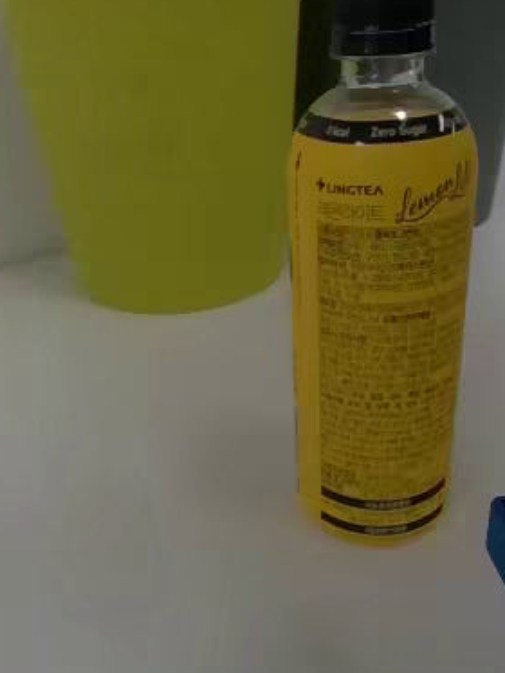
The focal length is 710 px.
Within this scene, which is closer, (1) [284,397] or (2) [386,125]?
(2) [386,125]

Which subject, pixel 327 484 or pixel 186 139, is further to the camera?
pixel 186 139

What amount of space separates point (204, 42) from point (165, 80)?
0.030 meters

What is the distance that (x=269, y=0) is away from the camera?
40.4 cm

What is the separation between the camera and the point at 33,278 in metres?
0.551

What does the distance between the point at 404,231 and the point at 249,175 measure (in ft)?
0.798

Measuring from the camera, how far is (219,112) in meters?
0.415

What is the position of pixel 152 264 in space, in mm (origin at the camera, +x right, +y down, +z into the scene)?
(-66, -47, 461)

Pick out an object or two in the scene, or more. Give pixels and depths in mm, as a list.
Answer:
- bottle (381, 284): 230 mm

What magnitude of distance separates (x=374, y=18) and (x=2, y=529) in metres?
0.253

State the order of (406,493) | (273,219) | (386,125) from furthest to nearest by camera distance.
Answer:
1. (273,219)
2. (406,493)
3. (386,125)

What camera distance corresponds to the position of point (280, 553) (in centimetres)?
28.7

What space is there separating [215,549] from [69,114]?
268mm

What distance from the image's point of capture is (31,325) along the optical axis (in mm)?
480

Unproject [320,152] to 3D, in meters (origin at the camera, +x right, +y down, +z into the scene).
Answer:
(0.021, -0.057, 0.220)

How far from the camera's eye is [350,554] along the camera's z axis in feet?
0.930

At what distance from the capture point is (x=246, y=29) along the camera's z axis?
399 mm

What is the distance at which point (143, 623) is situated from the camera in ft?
0.853
